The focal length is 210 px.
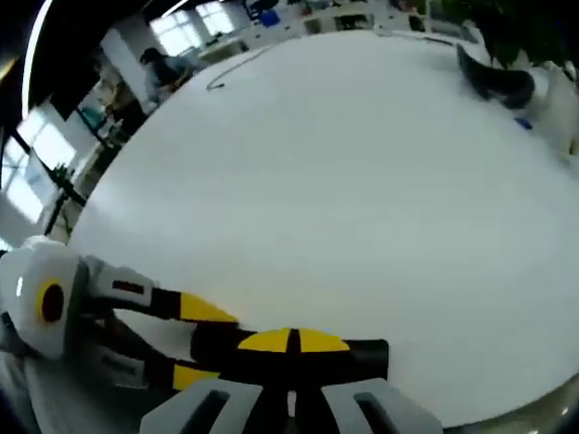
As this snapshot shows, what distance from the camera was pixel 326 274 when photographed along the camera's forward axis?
0.522ft

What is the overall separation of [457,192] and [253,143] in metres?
0.262

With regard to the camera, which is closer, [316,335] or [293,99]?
[316,335]

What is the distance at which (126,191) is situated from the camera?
1.233 feet

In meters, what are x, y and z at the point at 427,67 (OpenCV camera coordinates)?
(0.299, -0.330, 0.305)

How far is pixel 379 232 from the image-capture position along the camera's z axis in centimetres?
16.4

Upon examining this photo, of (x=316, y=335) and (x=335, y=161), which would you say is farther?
(x=335, y=161)

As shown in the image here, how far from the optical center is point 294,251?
0.179 meters

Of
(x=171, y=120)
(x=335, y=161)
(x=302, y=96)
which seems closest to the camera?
(x=335, y=161)

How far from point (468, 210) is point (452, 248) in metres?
0.045

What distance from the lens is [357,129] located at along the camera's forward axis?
240mm

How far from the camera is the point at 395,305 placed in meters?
0.130

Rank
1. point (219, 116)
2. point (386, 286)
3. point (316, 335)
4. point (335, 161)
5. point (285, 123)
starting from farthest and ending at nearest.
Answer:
point (219, 116) > point (285, 123) > point (335, 161) > point (386, 286) > point (316, 335)

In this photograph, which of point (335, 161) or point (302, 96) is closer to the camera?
point (335, 161)

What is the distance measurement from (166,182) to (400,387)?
40.1 cm

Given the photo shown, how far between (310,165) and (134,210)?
316 mm

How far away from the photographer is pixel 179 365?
4.17 inches

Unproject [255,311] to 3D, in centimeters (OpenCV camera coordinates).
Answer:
(-2.8, 7.6, 15.9)

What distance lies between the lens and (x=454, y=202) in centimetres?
15.3

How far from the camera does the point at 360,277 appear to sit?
0.150 meters

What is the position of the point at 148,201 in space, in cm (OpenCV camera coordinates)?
(-24.2, -2.8, 30.8)

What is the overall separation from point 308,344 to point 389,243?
10.9 cm

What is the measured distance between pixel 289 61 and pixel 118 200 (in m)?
0.578
